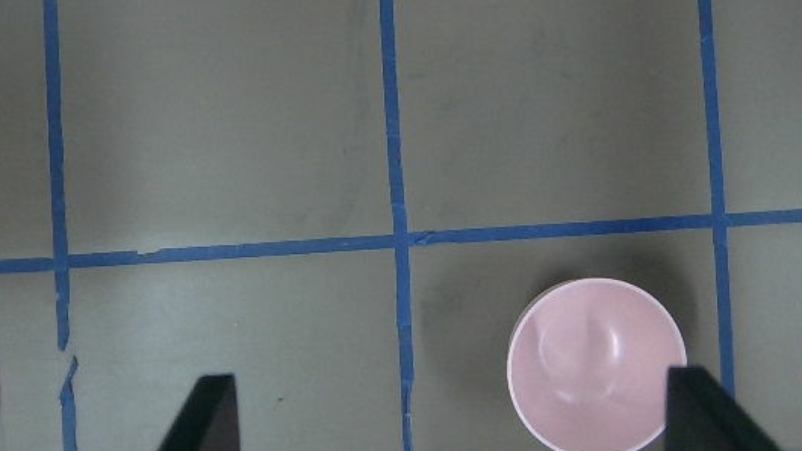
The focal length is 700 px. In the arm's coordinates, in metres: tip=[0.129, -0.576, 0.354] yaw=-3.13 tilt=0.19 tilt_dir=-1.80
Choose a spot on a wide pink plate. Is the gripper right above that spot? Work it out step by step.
Wide pink plate: at (595, 344)
Spot straight below the gripper: (396, 251)
Offset right in the image ≈ 0.142 m
Offset up in the image ≈ -0.070 m
Image right, in the arm's axes = (cos(yaw), sin(yaw)) = (cos(-3.13), sin(-3.13)) = (-1.000, -0.012)
Image up, in the arm's axes = (-sin(yaw), cos(yaw)) = (0.012, -1.000)
Move = offset right × image right + offset up × image up = 0.142 × (-1.000, -0.012) + (-0.070) × (0.012, -1.000) = (-0.143, 0.068) m
Target = tip + move = (0.129, -0.576) + (-0.143, 0.068) = (-0.014, -0.508) m
Length of the move = √((-0.143)² + 0.068²) = 0.158 m
Lined up (within 0.02 m)? 0.158 ≥ 0.02, so no
